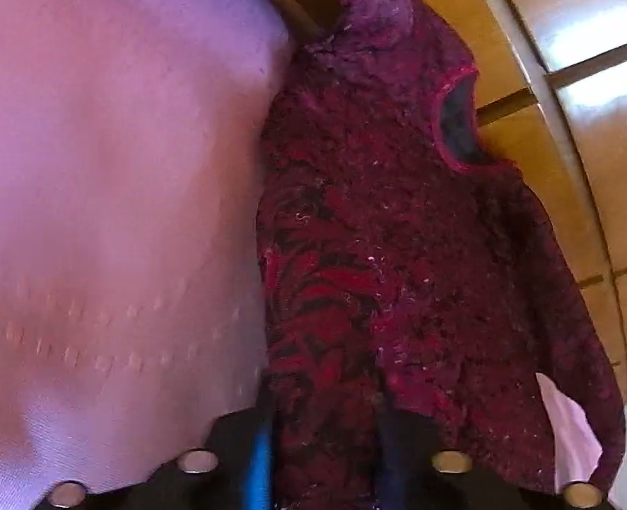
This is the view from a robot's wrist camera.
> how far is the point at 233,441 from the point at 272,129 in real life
~134 mm
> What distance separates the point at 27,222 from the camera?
It's roughly 90 mm from the lens.
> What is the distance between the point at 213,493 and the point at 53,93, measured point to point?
About 113 mm apart.
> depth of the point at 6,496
63 mm, roughly.
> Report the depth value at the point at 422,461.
The point at 422,461 sits about 78 mm away.
